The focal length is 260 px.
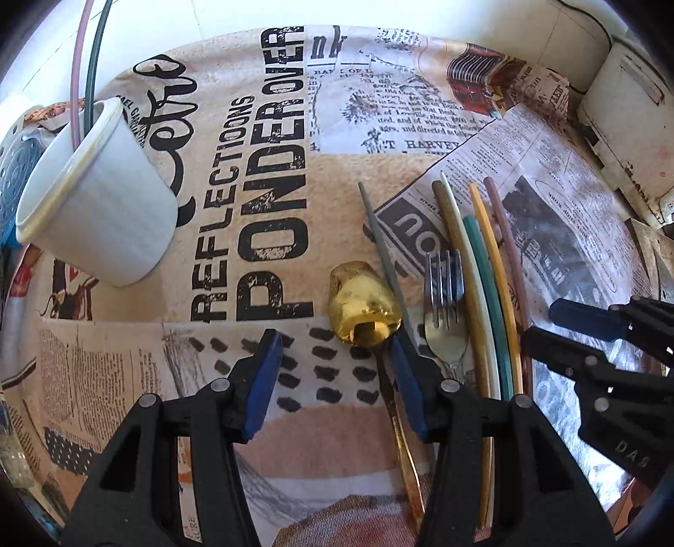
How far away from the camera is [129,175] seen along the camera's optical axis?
0.09 meters

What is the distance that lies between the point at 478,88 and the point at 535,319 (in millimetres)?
273

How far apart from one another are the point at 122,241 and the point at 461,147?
0.792 feet

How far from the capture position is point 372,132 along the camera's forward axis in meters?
0.17

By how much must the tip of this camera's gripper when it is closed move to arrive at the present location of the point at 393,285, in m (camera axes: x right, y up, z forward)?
(0.029, 0.027, 0.003)

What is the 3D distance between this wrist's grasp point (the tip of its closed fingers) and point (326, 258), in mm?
43

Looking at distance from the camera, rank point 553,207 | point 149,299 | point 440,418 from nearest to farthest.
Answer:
point 440,418
point 149,299
point 553,207

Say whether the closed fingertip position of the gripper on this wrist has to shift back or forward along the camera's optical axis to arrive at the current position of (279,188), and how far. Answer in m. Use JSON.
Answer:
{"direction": "forward", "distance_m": 0.024}

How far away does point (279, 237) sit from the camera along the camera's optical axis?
0.469 ft

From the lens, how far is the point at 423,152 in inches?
6.65

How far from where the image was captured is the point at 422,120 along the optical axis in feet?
0.60

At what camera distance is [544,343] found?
0.10m

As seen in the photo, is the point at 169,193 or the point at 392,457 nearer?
the point at 392,457

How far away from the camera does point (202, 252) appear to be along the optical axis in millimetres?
139

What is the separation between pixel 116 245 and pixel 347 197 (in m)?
0.14

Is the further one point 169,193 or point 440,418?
point 169,193

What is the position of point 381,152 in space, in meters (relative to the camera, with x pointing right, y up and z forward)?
(0.031, 0.083, 0.168)

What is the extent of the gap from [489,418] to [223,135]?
240 millimetres

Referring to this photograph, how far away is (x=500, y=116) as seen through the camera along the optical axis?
0.20 m

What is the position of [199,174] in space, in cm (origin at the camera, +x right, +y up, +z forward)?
(-10.1, 7.1, 16.1)

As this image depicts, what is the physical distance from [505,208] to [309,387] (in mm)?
171

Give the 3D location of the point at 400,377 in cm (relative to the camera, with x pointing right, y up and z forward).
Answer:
(2.5, -4.3, 9.6)

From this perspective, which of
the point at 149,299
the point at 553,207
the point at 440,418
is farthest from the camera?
the point at 553,207

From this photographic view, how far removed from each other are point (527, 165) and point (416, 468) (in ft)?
0.81

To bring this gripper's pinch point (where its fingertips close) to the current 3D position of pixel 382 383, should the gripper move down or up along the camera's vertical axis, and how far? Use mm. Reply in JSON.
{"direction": "down", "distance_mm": 20}

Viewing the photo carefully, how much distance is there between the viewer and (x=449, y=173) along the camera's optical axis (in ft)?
0.53

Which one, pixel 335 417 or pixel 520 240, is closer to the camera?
pixel 335 417
